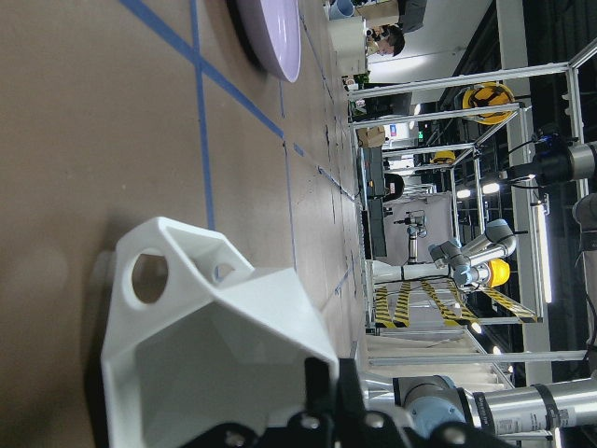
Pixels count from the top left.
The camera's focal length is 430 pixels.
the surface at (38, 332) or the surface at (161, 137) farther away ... the surface at (161, 137)
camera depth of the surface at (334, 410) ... 4.9 inches
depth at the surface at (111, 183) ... 6.4 inches
